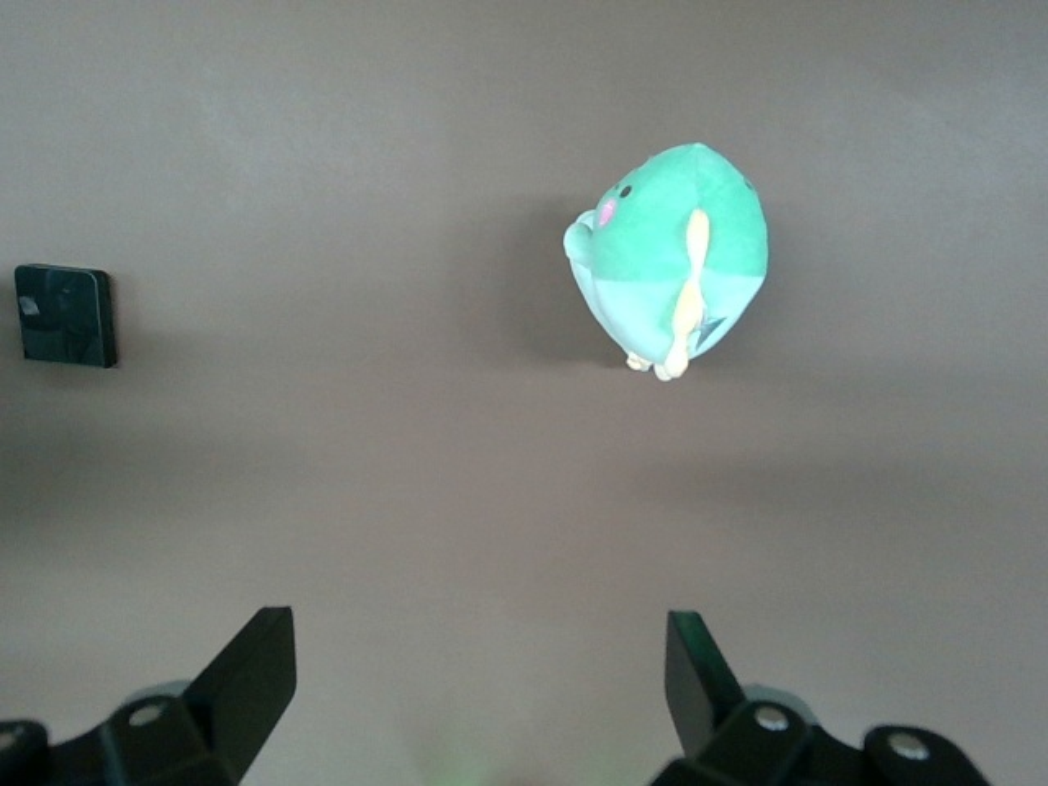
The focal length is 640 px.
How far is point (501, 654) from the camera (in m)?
0.62
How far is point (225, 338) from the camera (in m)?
0.55
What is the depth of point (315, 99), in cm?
49.7
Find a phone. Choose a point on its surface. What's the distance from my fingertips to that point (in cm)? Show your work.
Where the fingertips would meet: at (486, 626), depth ~ 16.4 cm
Phone: at (64, 316), depth ~ 54.1 cm
Ahead = object depth - fingertip depth = 54.1 - 16.4 = 37.7 cm
Right of the fingertips ~ -38.9 cm
Down from the fingertips ~ -12.8 cm
Straight-line distance = sqrt(ahead**2 + right**2 + down**2) = sqrt(37.7**2 + (-38.9)**2 + (-12.8)**2) = 55.7 cm
